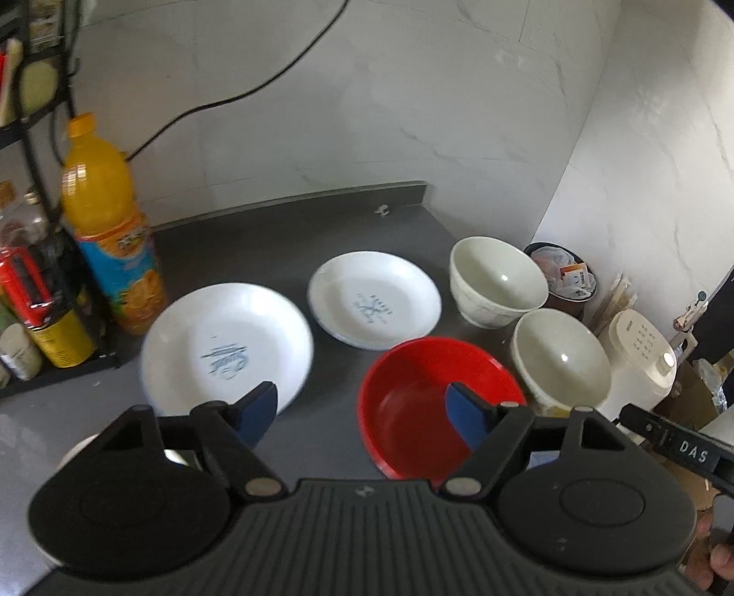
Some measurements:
the smaller plate depth value: 0.468m
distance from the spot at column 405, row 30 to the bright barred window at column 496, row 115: no bright barred window visible
red bowl position in the image: column 436, row 404
the bigger plate vs the spot at column 330, row 294 farther: the spot at column 330, row 294
the grey tabletop at column 285, row 239 distance from lens: 0.549m
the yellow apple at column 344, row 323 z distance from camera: not found
